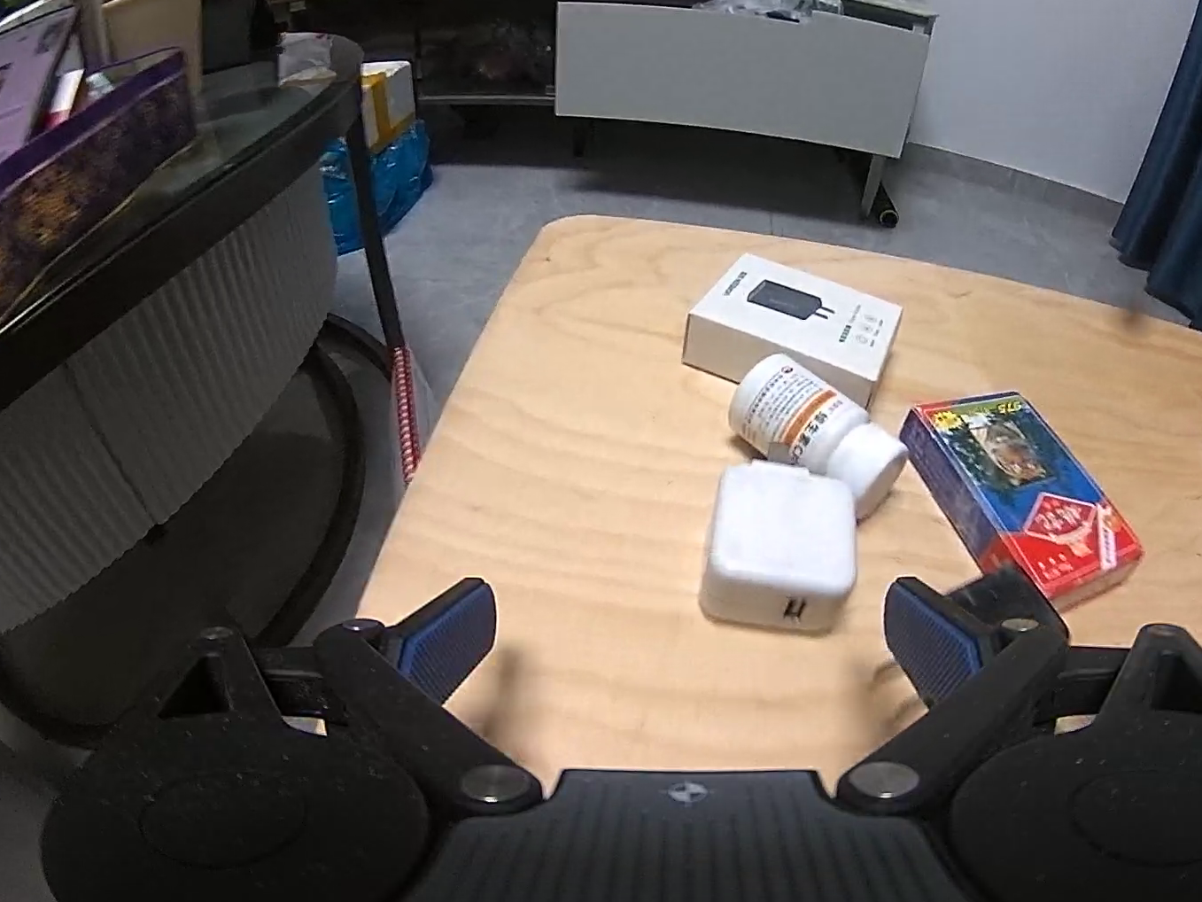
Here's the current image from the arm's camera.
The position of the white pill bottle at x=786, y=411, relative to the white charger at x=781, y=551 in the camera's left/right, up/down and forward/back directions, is 6 mm right, 38 mm up and 38 mm forward.
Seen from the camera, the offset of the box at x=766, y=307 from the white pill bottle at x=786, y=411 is 1 mm left, 42 mm up and 43 mm forward.
